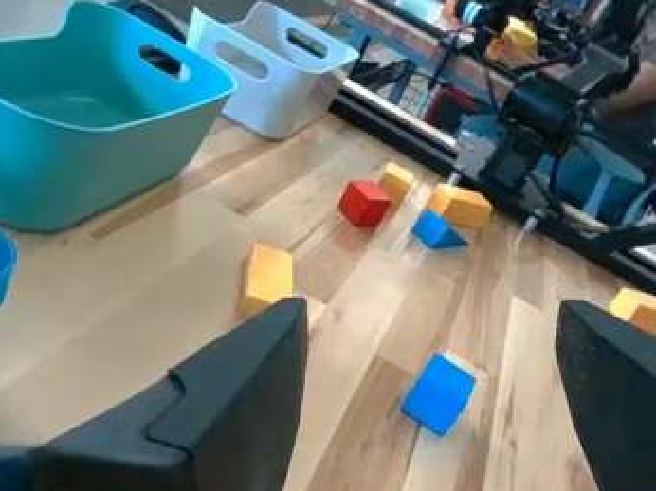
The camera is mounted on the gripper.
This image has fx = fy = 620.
For which would a laser rangefinder at the camera measure a longer light flight time: the red block at [364, 205] or the blue cube at [435, 400]?
The red block.
To reach the blue cube at [435, 400] from the image centre, should the gripper move towards or away from the image's right edge?
Towards.
If a horizontal line sweeps down the photo from its top edge, which would it touch first, the blue cube at [435, 400] or the red block at [364, 205]?
The red block.
In OpenGL-style texture coordinates with v = 0 at the bottom of the image, which has the greater v, the red block at [364, 205] or the blue cube at [435, 400]?
The red block.
